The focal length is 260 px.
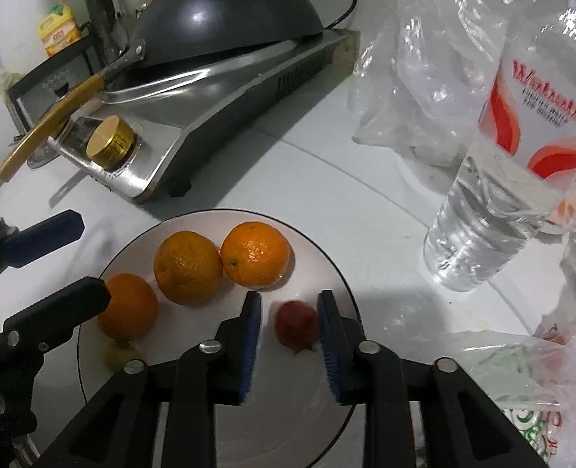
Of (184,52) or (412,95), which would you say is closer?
(412,95)

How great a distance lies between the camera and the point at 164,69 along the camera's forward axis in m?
0.218

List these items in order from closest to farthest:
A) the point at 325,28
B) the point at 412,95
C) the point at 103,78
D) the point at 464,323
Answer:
1. the point at 464,323
2. the point at 412,95
3. the point at 103,78
4. the point at 325,28

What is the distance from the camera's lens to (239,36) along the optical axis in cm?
21.8

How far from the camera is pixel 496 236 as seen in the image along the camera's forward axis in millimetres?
109

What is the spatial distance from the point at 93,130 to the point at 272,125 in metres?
0.205

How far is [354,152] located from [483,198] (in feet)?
0.532

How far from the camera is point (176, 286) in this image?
5.23 inches

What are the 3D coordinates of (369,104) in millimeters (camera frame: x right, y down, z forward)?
(78, -123, 217)

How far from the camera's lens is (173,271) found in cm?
13.3

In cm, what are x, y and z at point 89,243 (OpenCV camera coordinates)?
(-20.1, 1.0, 20.7)

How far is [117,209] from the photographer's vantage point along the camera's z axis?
22.8 cm

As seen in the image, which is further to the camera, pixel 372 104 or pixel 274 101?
pixel 274 101

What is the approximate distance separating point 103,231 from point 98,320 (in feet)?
0.430

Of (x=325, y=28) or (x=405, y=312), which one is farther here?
(x=325, y=28)

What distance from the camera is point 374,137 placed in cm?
25.0

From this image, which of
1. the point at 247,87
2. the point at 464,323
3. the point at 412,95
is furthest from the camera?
the point at 247,87

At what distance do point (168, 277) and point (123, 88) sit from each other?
0.747 ft

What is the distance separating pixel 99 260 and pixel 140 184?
0.108 meters

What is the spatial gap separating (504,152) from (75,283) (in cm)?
18.8

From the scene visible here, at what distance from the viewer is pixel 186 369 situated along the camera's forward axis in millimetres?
67

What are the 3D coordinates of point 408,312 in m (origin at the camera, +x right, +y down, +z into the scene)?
(0.080, 0.053, 0.154)

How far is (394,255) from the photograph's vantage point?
180 millimetres
